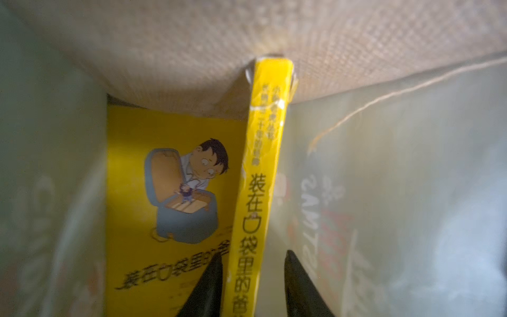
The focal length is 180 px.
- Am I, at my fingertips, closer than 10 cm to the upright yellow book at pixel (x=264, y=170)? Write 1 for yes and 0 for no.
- 1
